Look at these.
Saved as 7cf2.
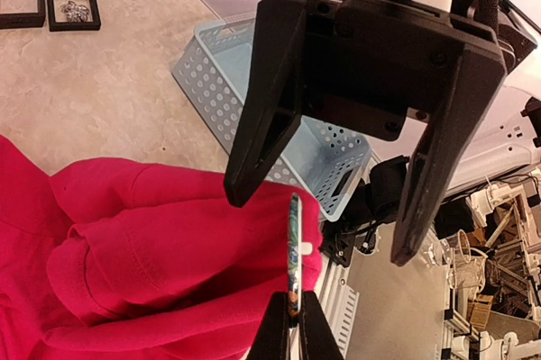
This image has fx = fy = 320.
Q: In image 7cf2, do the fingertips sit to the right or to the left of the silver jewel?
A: right
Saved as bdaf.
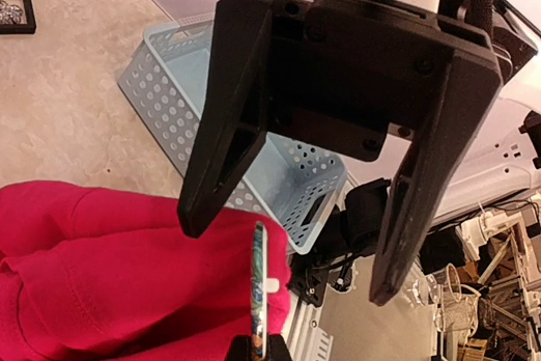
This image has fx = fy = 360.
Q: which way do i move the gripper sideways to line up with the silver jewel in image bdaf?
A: left
